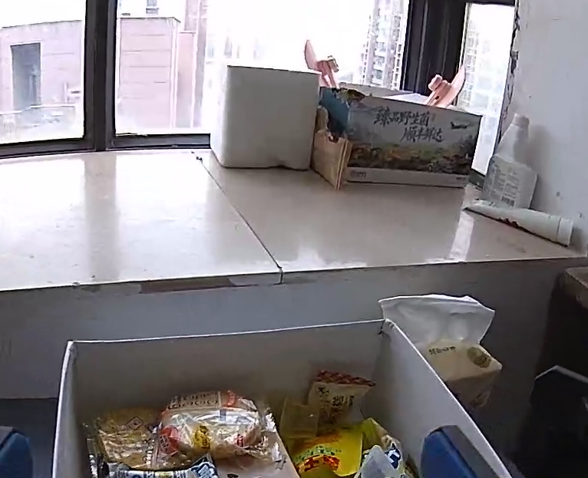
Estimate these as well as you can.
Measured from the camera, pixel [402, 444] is 15.4 inches away.
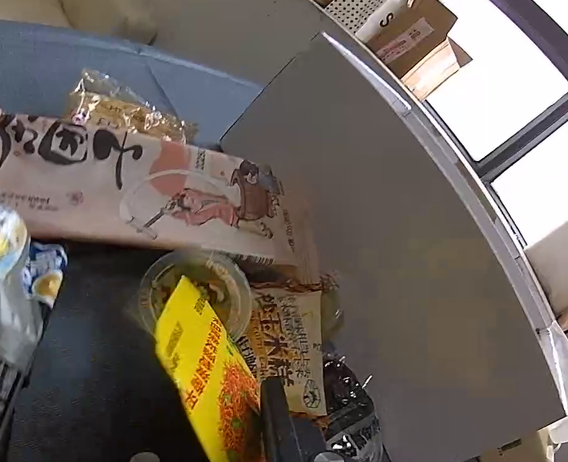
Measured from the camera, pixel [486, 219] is 14.2 inches away.
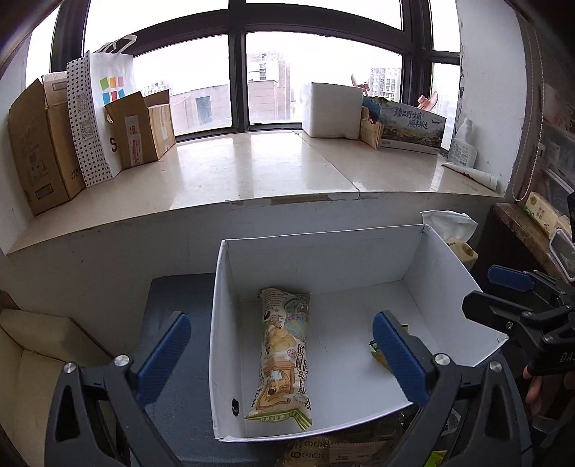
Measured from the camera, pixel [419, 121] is 20.7 inches away.
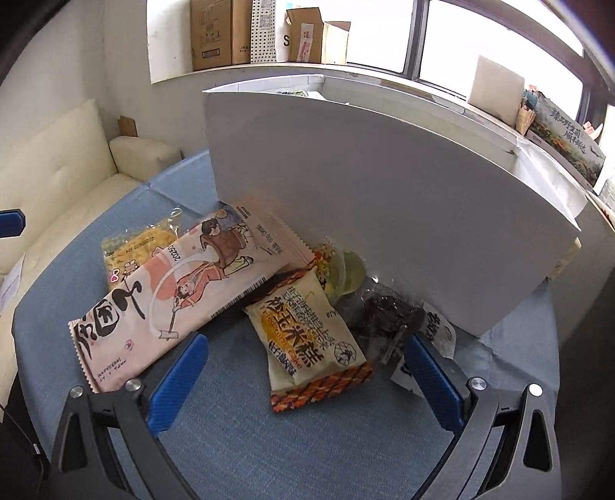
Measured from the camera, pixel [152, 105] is 22.8 inches away.
